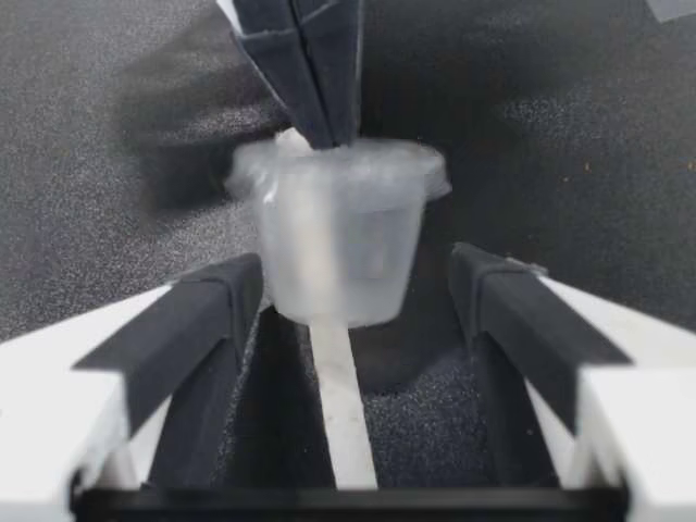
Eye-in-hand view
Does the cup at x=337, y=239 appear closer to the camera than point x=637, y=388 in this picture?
No
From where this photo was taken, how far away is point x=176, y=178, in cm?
Approximately 18.0 centimetres
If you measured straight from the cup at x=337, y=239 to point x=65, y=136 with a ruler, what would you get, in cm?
Approximately 9.5 centimetres
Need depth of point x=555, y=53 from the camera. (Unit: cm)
Approximately 17.5 centimetres
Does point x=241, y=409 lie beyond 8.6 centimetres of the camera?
Yes
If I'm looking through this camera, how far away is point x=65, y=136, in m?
Approximately 0.192 metres
